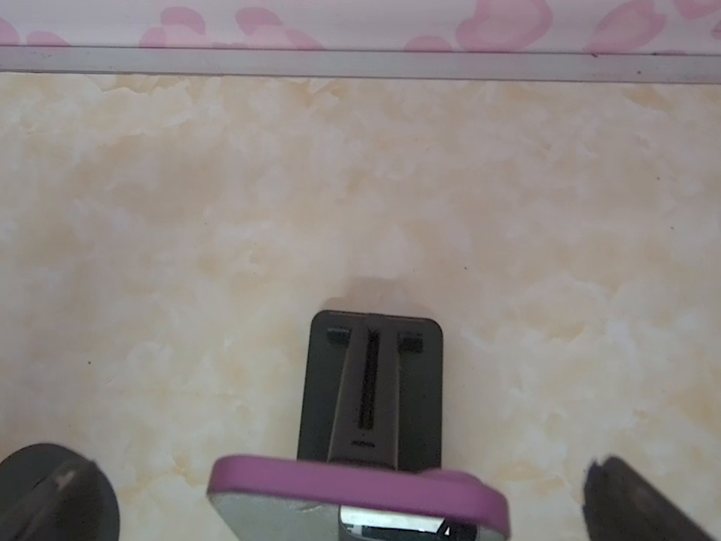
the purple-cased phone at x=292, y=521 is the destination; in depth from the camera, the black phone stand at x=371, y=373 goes closer
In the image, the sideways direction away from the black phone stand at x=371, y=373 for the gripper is left.
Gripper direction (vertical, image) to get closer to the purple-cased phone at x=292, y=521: down.
